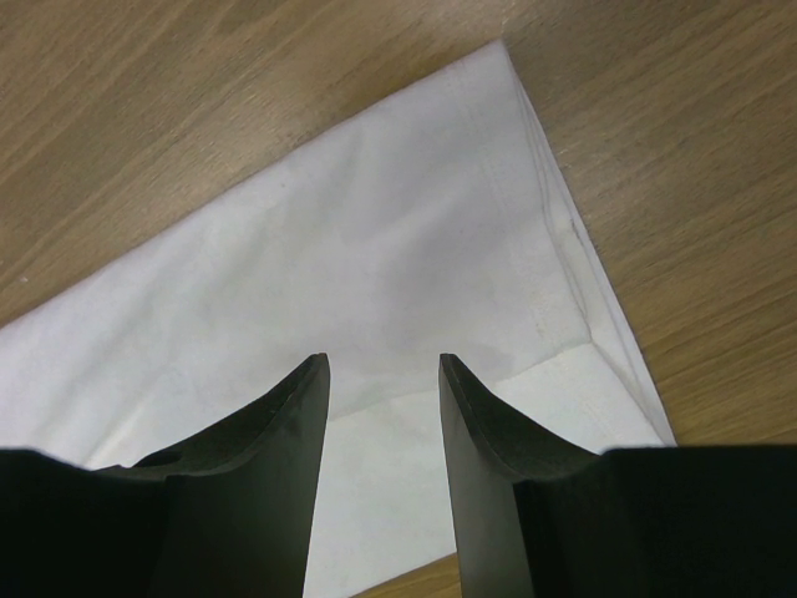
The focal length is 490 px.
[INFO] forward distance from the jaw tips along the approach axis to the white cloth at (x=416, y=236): 6.4 cm
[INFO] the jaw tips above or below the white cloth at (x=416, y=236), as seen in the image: below
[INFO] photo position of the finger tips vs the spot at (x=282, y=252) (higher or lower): lower
